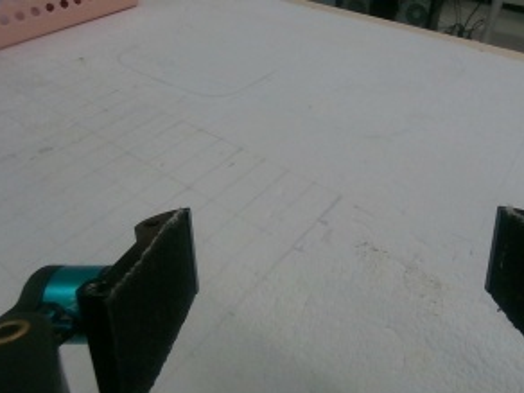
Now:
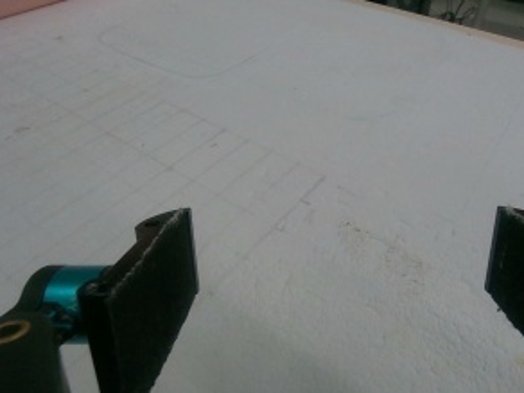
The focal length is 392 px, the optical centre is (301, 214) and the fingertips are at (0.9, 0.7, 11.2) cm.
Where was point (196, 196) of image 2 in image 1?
[215, 216]
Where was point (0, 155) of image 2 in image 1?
[25, 175]
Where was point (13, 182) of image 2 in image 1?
[38, 201]
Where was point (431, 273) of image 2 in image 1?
[450, 294]
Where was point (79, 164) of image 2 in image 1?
[101, 184]
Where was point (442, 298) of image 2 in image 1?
[462, 320]
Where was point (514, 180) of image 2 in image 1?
out of view
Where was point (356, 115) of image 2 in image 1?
[371, 133]
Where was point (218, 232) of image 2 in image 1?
[237, 252]
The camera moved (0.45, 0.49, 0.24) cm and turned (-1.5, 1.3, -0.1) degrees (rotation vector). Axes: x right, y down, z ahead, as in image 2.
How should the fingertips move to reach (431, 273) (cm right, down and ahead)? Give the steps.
Same point in image 1: (450, 294)
Lens distortion: small
Without the rotation = (450, 294) rotated by (1.5, -1.3, 0.1) degrees = (439, 283)
Disparity in y = 283 - 273 = 10 px
Pixels from centre = 283 - 214 = 69 px
Depth = (focal length * move down - pixels from centre * move ahead) / disparity = (392 * 0.49 - 69 * 0.24) / 10 = (192.08 - 16.56) / 10 = 175.52 / 10 = 17.6 cm
Right of the camera = (x - centre x) * depth / focal length = (431 - 301) * 17.6 / 392 = 5.8 cm
Down from the camera = (y - centre y) * depth / focal length = (273 - 214) * 17.6 / 392 = 2.6 cm
Offset = (right, down, depth) - fingertips = (5.8, 2.6, 17.6) - (0.9, 0.7, 11.2) = (4.9, 1.9, 6.4) cm
Would closing now pinch that exact spot? no
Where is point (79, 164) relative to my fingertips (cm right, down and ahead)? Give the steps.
Same point in image 1: (101, 184)
Lens distortion: small
Without the rotation = (101, 184) rotated by (1.5, -1.3, 0.1) degrees = (89, 173)
Disparity in x = 89 - 79 = 10 px
Pixels from centre = 89 - 301 = -212 px
Depth = (focal length * move right - pixels from centre * move ahead) / disparity = (392 * 0.45 - (-212) * 0.24) / 10 = (176.4 - (-50.88)) / 10 = 227.28 / 10 = 22.7 cm
Right of the camera = (x - centre x) * depth / focal length = (79 - 301) * 22.7 / 392 = -12.9 cm
Down from the camera = (y - centre y) * depth / focal length = (164 - 214) * 22.7 / 392 = -2.9 cm
Offset = (right, down, depth) - fingertips = (-12.9, -2.9, 22.7) - (0.9, 0.7, 11.2) = (-13.8, -3.6, 11.5) cm
Would closing now pinch that exact spot? no
